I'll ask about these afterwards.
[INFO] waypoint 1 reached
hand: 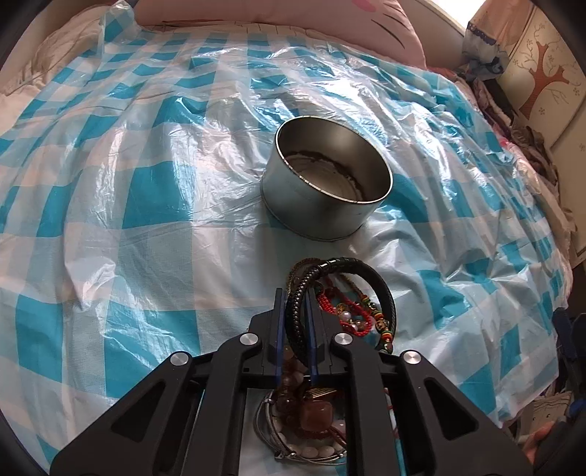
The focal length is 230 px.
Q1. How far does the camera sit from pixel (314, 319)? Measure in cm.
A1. 9.2cm

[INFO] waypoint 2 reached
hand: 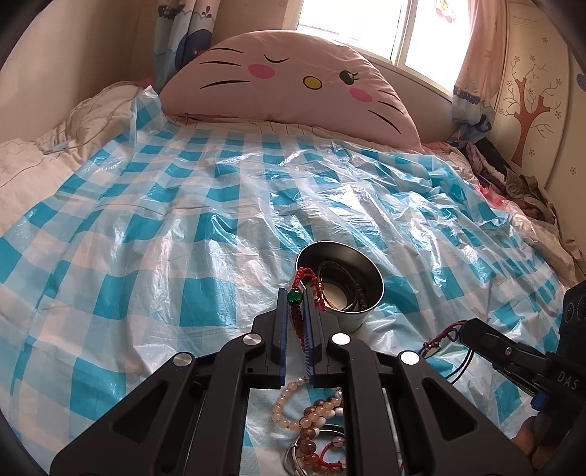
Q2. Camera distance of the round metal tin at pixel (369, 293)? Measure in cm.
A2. 23.8cm

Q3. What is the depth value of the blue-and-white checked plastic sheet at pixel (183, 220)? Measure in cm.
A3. 28.2cm

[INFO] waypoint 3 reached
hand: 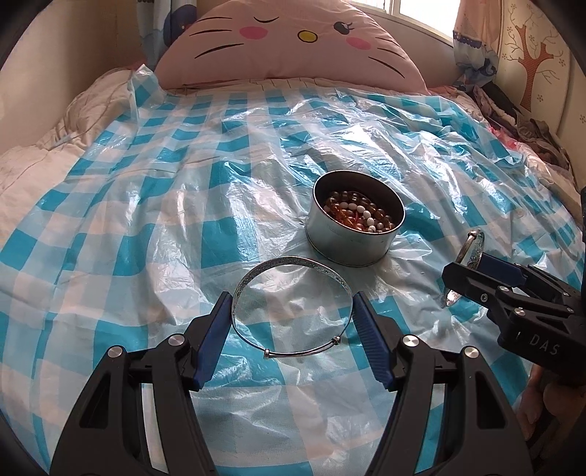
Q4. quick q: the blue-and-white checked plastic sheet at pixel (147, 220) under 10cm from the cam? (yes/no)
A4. No

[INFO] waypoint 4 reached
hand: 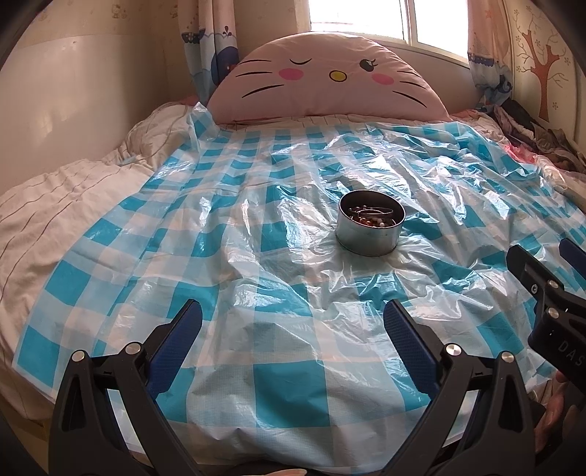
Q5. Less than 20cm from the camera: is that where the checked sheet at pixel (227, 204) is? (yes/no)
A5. No

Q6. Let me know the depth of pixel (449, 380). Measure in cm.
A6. 4.6cm

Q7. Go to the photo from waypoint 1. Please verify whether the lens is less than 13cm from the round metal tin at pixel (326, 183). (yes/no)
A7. No

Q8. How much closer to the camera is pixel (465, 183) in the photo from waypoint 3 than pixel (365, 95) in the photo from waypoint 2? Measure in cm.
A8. 44.1cm

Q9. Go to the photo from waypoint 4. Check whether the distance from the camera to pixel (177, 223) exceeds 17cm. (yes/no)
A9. Yes

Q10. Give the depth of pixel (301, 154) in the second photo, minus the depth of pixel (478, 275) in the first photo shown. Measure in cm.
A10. 38.8cm

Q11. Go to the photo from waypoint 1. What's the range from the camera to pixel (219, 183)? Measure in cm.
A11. 16.6cm

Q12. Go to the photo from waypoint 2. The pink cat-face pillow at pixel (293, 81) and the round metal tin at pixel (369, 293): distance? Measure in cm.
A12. 78.2cm

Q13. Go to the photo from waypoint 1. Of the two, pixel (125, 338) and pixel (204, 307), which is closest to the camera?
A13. Pixel (125, 338)

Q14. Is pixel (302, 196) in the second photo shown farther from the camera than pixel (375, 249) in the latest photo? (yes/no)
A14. Yes

